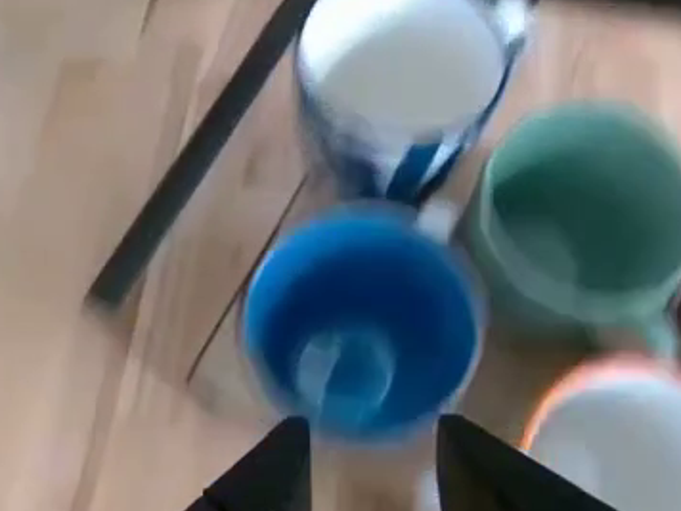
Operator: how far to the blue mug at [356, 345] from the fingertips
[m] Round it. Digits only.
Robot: 0.21
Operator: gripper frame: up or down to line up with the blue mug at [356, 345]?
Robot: down
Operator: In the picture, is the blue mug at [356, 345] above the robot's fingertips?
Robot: yes
